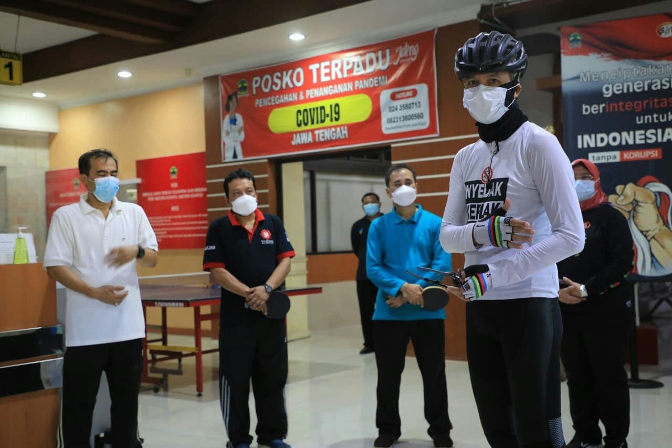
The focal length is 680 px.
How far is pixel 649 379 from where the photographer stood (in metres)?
5.85

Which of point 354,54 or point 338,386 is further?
point 354,54

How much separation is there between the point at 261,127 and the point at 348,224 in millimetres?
3170

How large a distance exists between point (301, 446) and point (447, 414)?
0.92 meters

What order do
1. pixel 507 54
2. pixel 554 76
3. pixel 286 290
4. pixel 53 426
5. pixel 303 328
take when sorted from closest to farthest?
1. pixel 507 54
2. pixel 53 426
3. pixel 286 290
4. pixel 554 76
5. pixel 303 328

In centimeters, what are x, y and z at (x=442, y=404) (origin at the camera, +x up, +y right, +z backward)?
(-107, 64, -406)

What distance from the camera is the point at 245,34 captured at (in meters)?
7.55

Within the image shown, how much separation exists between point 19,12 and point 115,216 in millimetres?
4525

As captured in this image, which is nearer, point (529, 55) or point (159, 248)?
point (529, 55)

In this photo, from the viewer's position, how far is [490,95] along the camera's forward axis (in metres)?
1.93

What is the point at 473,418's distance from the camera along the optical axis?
470cm

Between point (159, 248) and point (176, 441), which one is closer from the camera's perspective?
point (176, 441)

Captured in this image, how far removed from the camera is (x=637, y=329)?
659 cm

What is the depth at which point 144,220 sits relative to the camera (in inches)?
142

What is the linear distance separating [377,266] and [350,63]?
4.25 m

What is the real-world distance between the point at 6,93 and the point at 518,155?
10105 mm

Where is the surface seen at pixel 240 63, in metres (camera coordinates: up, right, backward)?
(2.06, -1.22, -8.73)

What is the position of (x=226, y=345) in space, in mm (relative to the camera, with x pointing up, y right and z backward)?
(-692, -622, -3875)

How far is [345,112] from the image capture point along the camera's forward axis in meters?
7.88

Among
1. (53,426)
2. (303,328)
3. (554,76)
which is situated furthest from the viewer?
(303,328)

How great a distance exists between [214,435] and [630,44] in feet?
14.7

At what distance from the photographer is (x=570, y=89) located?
584cm

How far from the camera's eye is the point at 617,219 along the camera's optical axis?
12.3ft
